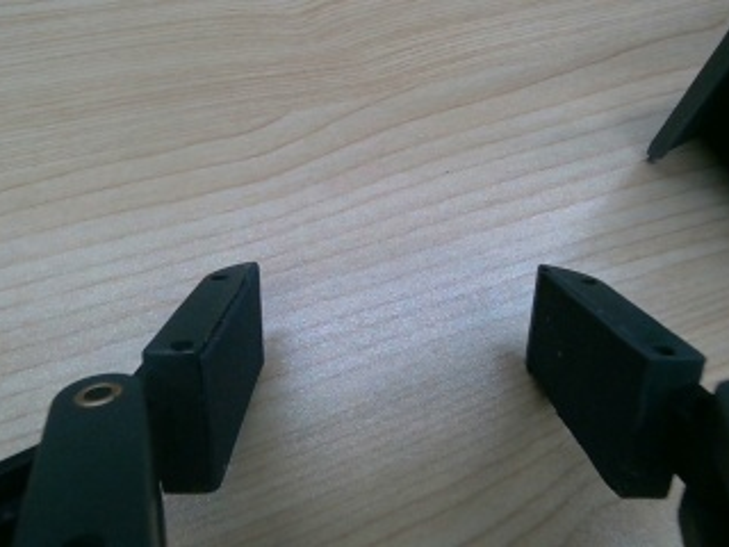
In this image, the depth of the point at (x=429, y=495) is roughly 94 mm.
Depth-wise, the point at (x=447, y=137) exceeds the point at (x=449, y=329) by 30 mm.
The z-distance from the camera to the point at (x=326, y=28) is 165 mm.
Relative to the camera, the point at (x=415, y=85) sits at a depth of 152 mm.
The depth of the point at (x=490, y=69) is 158 mm.
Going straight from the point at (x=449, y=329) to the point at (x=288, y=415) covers 40 mm.
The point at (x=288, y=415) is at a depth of 100 mm.
